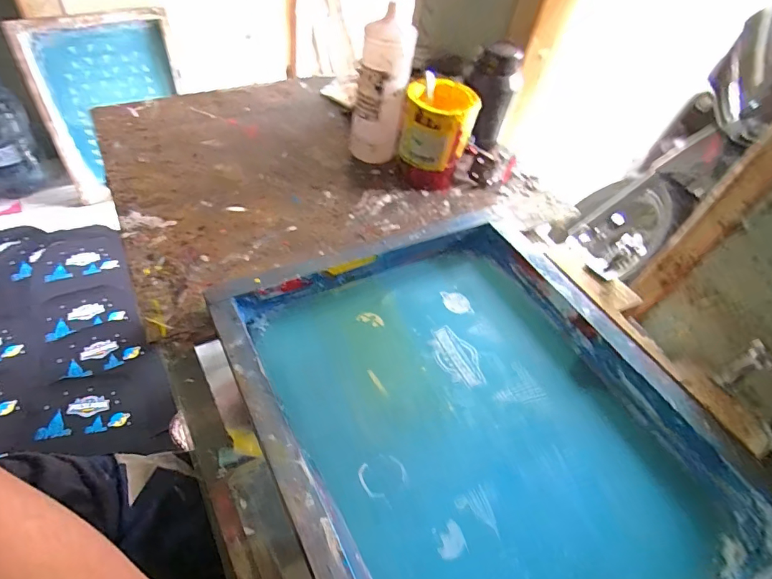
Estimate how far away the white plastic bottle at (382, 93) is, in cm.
73.8
